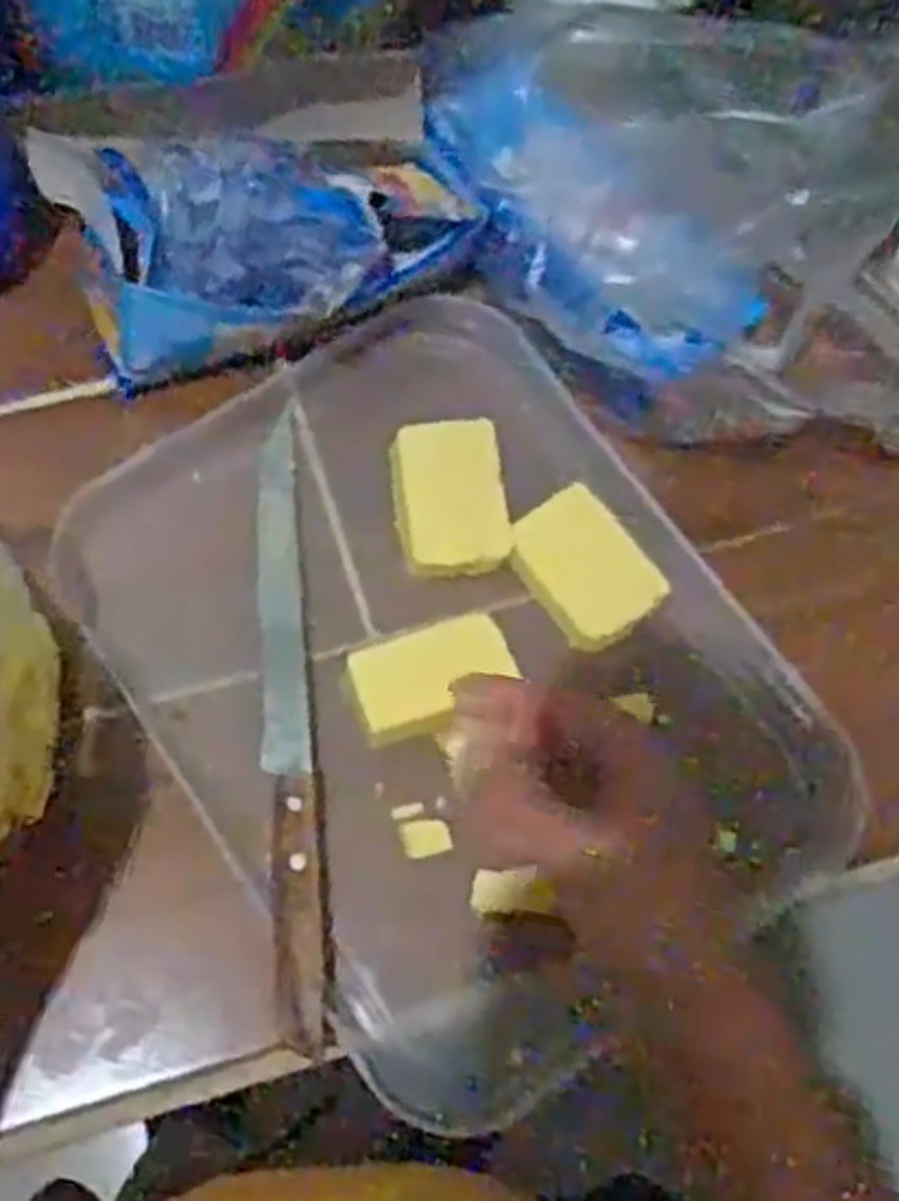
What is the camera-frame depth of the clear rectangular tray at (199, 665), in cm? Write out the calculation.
Opposite edges: (177, 428), (581, 1069)
Physical size across the line of sight: about 31.4 cm
Size in pixels = sqrt((581 - 177)^2 + (1069 - 428)^2) = 758 px
Focal length: about 1220 px
Distance from the camera = focal length * physical size / size in pixels = 1220 * 31.4 / 758 = 50.5 cm
